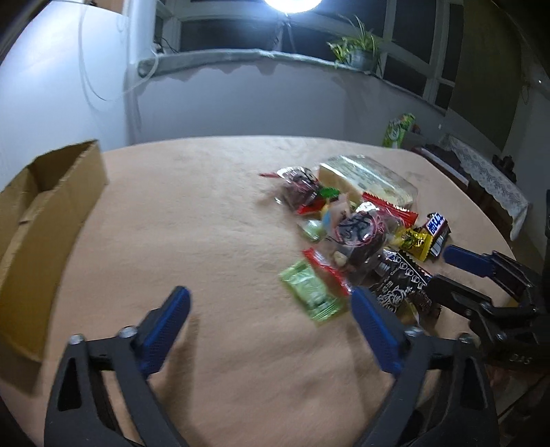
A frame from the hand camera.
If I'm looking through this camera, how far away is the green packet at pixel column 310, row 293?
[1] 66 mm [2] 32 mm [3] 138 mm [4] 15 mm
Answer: 3
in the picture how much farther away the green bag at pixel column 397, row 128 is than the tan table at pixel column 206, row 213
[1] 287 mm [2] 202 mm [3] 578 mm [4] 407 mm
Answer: 3
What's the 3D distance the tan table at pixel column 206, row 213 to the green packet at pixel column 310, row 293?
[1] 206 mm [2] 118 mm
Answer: 2
